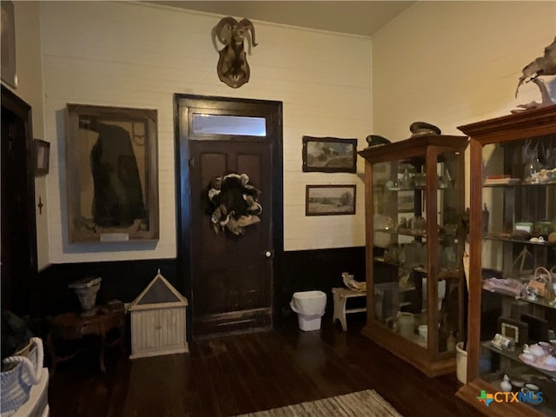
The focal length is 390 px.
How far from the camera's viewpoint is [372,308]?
3943 mm

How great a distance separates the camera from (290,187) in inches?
169

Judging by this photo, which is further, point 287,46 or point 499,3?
point 287,46

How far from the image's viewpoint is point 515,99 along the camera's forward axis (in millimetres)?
2801

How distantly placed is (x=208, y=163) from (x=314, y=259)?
1.61 metres

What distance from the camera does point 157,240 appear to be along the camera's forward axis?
3826 millimetres

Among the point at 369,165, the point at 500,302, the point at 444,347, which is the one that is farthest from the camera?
the point at 369,165

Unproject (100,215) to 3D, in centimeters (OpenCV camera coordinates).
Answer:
(-166, 6, 360)

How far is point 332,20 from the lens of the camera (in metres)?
4.12

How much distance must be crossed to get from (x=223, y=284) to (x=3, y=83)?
256 centimetres

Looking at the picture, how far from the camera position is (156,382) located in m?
3.01

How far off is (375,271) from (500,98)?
1.91 metres

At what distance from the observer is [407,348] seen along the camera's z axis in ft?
11.0

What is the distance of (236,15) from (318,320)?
10.8ft

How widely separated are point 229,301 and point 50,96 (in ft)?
8.53

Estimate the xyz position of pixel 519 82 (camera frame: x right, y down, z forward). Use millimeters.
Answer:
(1645, -857, 2633)

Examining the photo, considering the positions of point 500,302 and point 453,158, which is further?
point 453,158

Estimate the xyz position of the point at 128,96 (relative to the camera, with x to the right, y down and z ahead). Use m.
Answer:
(-1.45, -1.08, 3.72)

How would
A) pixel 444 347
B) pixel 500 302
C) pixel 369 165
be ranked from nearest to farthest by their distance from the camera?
pixel 500 302 → pixel 444 347 → pixel 369 165

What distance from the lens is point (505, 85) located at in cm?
290

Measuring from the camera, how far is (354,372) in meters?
3.15

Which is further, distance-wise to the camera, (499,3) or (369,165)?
(369,165)

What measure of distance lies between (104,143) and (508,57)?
345 cm
